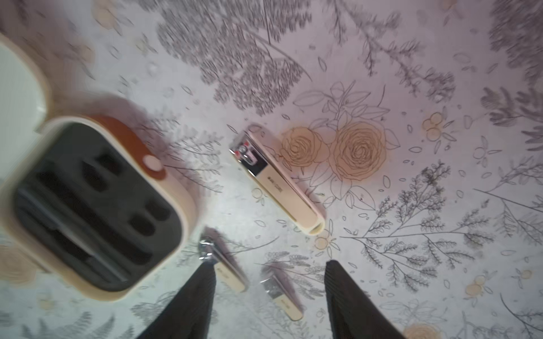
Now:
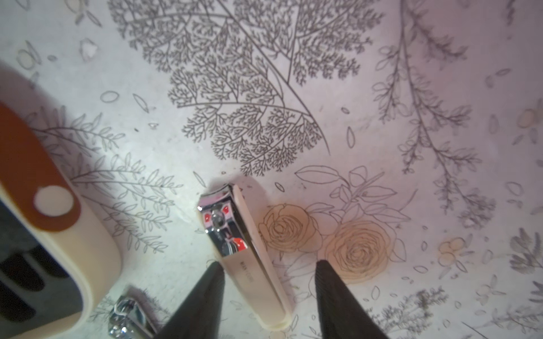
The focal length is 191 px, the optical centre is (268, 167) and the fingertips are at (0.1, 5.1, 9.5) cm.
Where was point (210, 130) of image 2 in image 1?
[231, 92]
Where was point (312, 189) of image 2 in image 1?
[309, 111]
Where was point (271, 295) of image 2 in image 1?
[300, 201]
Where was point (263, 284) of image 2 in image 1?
[290, 192]
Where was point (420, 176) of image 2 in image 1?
[383, 74]
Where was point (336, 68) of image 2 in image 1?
[297, 23]
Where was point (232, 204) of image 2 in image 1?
[249, 137]
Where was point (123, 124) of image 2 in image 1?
[179, 107]
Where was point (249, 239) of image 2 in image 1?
[268, 158]
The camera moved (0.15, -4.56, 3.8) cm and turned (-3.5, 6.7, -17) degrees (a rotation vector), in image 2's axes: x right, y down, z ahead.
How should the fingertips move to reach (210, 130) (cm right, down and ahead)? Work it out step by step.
Match in image 1: (231, 92)
Lens distortion: small, but non-square pixels can throw off triangulation
Estimated depth ≈ 8.1 cm
Right of the camera = (x − centre x) × depth / focal length = (210 − 268) × 8.1 / 191 = -2.5 cm
Down from the camera = (y − centre y) × depth / focal length = (130 − 167) × 8.1 / 191 = -1.6 cm
Offset = (right, down, depth) − fingertips = (-2.5, -1.6, 8.1) − (0.1, 5.1, 9.5) = (-2.6, -6.7, -1.4) cm
Between the fingers? no
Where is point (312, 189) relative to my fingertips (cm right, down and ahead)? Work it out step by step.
Match in image 1: (309, 111)
Lens distortion: small
Corrected for the turn = (309, 111) rotated by (3.5, -6.7, 17) degrees = (303, 111)
Disparity in y = 111 − 189 = -78 px
Pixels from centre = 111 − 167 = -56 px
Depth = (focal length × move down − pixels from centre × move ahead) / disparity = (191 × (-4.56) − (-56) × 3.8) / (-78) = (-870.96 − (-212.8)) / (-78) = -658.16 / (-78) = 8.4 cm
Right of the camera = (x − centre x) × depth / focal length = (312 − 268) × 8.4 / 191 = 1.9 cm
Down from the camera = (y − centre y) × depth / focal length = (189 − 167) × 8.4 / 191 = 1.0 cm
Offset = (right, down, depth) − fingertips = (1.9, 1.0, 8.4) − (0.1, 5.1, 9.5) = (1.8, -4.1, -1.1) cm
Between the fingers? no
